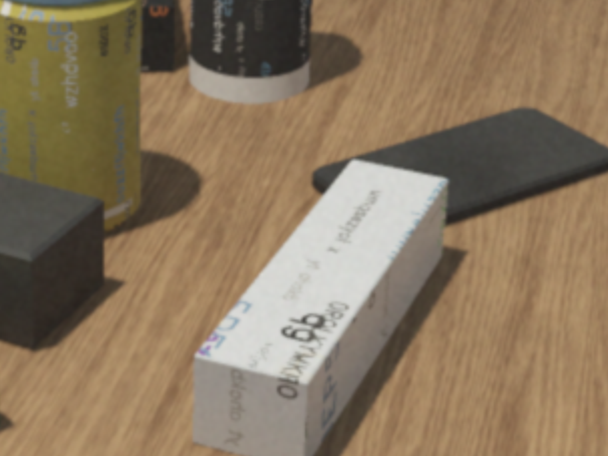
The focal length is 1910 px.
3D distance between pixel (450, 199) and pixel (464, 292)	7.4 cm
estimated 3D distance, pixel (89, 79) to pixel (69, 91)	1.0 cm
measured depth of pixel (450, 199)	92.6 cm
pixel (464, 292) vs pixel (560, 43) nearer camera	Pixel (464, 292)
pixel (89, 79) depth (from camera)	84.9 cm
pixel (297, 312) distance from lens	76.4 cm
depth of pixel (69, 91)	84.8 cm
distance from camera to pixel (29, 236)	79.9 cm
